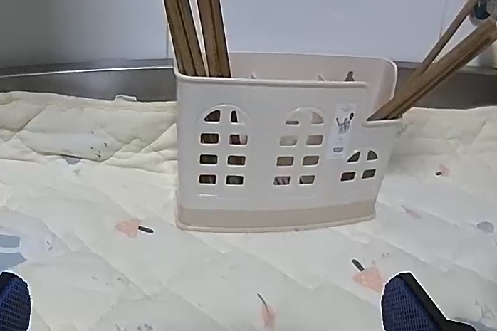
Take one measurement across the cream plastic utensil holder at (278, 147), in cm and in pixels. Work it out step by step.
Physical span ≈ 15.5 cm
Edges: (288, 54), (289, 229)
Apparent span = √((289 - 288)² + (229 - 54)²) = 175 px
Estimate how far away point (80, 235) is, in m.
0.361
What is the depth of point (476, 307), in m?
0.294
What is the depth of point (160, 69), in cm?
41.6
